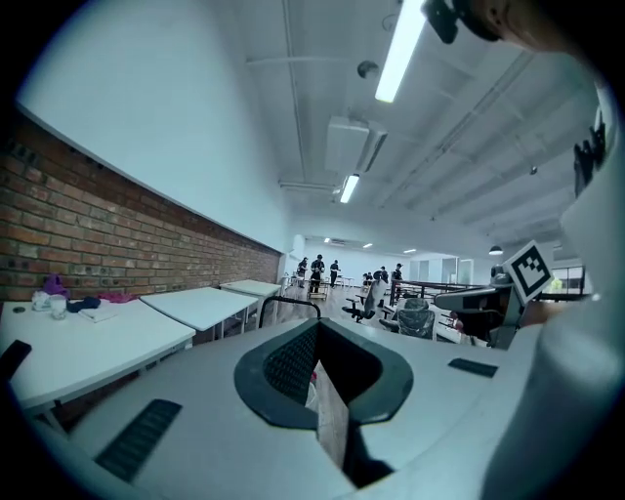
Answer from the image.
The camera's distance to point (413, 176) comes out to 2.73 m.
Point (272, 126) lies at roughly 1.85 m from the camera.
From point (204, 324) to point (413, 176) it is 4.04 m.
The camera's distance to point (241, 141) comes out to 1.31 m.
With point (216, 270) set to zero depth, point (354, 259) sits at 3.21 m.
From where the picture was taken, point (246, 149) is about 1.45 m away.
